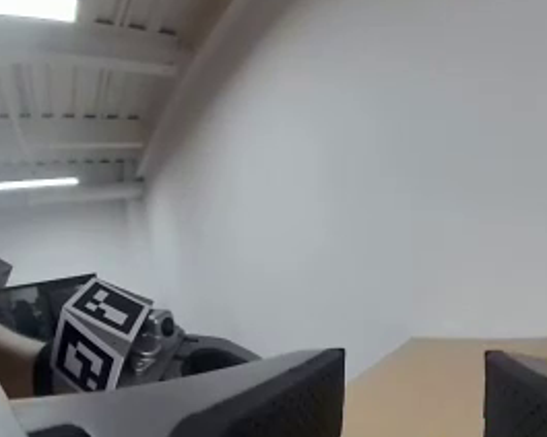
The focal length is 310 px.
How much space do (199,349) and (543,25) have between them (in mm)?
984

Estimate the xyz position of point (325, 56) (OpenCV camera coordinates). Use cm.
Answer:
(17.8, -69.3, 124.8)

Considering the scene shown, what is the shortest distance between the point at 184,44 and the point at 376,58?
6.991 ft

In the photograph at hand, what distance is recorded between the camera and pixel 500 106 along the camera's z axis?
0.645m

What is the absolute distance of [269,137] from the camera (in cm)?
166.5

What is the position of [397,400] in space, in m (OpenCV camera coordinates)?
(0.252, 0.439, 0.646)

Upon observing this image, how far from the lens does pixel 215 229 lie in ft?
7.956

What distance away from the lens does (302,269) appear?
1.543 metres

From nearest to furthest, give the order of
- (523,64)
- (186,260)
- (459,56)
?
(523,64) → (459,56) → (186,260)

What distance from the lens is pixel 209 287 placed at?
272.4 centimetres

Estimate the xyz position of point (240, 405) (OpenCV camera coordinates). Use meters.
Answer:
(-0.011, 0.046, 0.078)

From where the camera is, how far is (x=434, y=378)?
67.7 cm

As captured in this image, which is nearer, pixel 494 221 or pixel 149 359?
pixel 149 359

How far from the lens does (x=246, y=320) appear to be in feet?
7.270

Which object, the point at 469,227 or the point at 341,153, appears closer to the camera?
the point at 469,227

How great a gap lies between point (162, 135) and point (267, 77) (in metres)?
2.309

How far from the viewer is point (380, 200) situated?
3.498ft

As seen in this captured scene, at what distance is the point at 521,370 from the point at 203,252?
8.960 ft

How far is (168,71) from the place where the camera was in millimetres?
2625

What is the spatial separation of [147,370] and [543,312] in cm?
87.5

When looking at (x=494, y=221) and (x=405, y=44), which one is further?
(x=405, y=44)

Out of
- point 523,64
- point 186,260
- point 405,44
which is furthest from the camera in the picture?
point 186,260

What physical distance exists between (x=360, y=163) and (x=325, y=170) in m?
0.209
